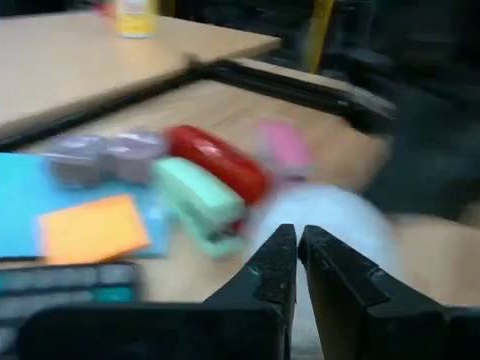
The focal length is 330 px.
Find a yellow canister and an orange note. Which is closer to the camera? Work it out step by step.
Yellow canister: at (133, 16), depth ≈ 84.2 cm
Orange note: at (93, 231), depth ≈ 27.8 cm
Comparison: 27.8 < 84.2
Closer to the camera: orange note
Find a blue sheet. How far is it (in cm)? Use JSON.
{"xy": [9, 191], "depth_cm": 32.2}
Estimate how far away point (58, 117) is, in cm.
49.2
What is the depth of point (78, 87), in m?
0.56
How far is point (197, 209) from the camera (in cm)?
27.6
